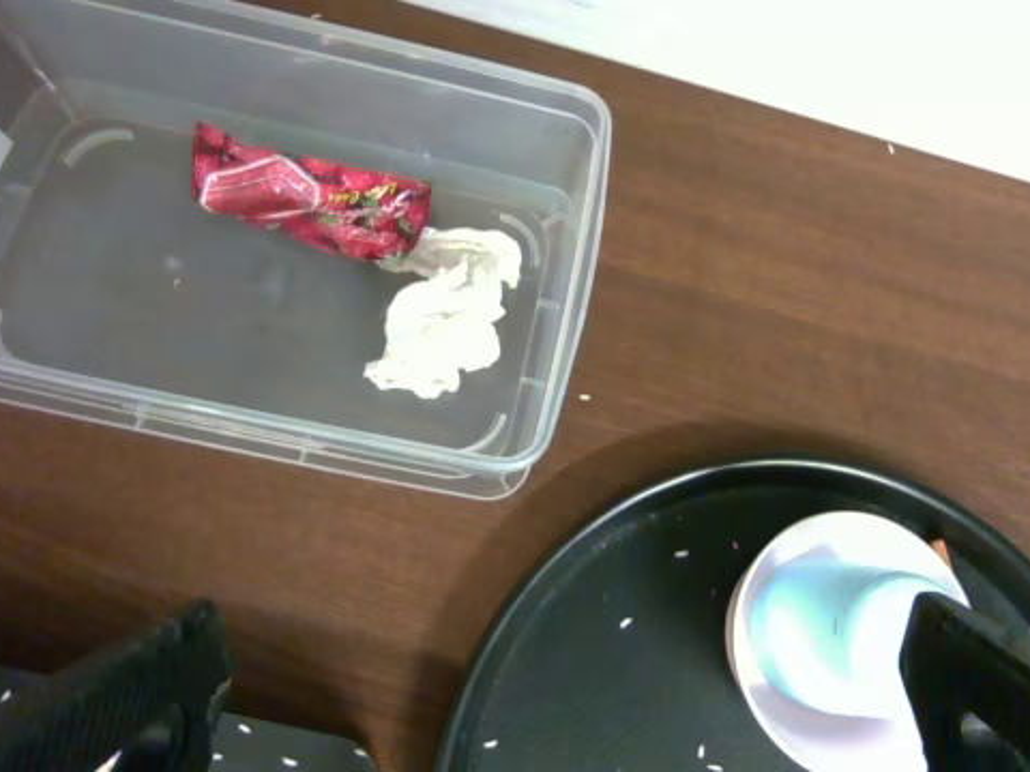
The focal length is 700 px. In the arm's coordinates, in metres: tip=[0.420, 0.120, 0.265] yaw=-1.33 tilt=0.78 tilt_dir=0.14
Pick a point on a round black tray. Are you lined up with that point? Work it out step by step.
Round black tray: pixel (599, 689)
Spot straight below the gripper: (512, 620)
Gap right in the picture ~ 0.045 m
Gap up in the picture ~ -0.033 m
Picture right, in the arm's axes = (cos(yaw), sin(yaw)) = (cos(-1.33), sin(-1.33)) = (0.238, -0.971)
Picture up, in the arm's axes = (-sin(yaw), cos(yaw)) = (0.971, 0.238)
Move = gap right * picture right + gap up * picture up = 0.045 * (0.238, -0.971) + (-0.033) * (0.971, 0.238) = (-0.021, -0.052) m
Goal = tip + move = (0.420, 0.120) + (-0.021, -0.052) = (0.399, 0.068) m
Distance to move = sqrt((-0.021)**2 + (-0.052)**2) = 0.056 m
Lined up (within 0.02 m)? 0.056 >= 0.02, so no
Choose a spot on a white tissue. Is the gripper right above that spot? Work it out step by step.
White tissue: pixel (447, 307)
Spot straight below the gripper: (512, 620)
Gap right in the picture ~ -0.040 m
Gap up in the picture ~ 0.154 m
Picture right, in the arm's axes = (cos(yaw), sin(yaw)) = (cos(-1.33), sin(-1.33)) = (0.238, -0.971)
Picture up, in the arm's axes = (-sin(yaw), cos(yaw)) = (0.971, 0.238)
Move = gap right * picture right + gap up * picture up = -0.040 * (0.238, -0.971) + 0.154 * (0.971, 0.238) = (0.140, 0.075) m
Goal = tip + move = (0.420, 0.120) + (0.140, 0.075) = (0.560, 0.195) m
Distance to move = sqrt(0.140**2 + 0.075**2) = 0.159 m
Lined up (within 0.02 m)? 0.159 >= 0.02, so no
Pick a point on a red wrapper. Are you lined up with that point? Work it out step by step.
Red wrapper: pixel (357, 211)
Spot straight below the gripper: (512, 620)
Gap right in the picture ~ -0.093 m
Gap up in the picture ~ 0.211 m
Picture right, in the arm's axes = (cos(yaw), sin(yaw)) = (cos(-1.33), sin(-1.33)) = (0.238, -0.971)
Picture up, in the arm's axes = (-sin(yaw), cos(yaw)) = (0.971, 0.238)
Move = gap right * picture right + gap up * picture up = -0.093 * (0.238, -0.971) + 0.211 * (0.971, 0.238) = (0.183, 0.141) m
Goal = tip + move = (0.420, 0.120) + (0.183, 0.141) = (0.603, 0.261) m
Distance to move = sqrt(0.183**2 + 0.141**2) = 0.231 m
Lined up (within 0.02 m)? 0.231 >= 0.02, so no
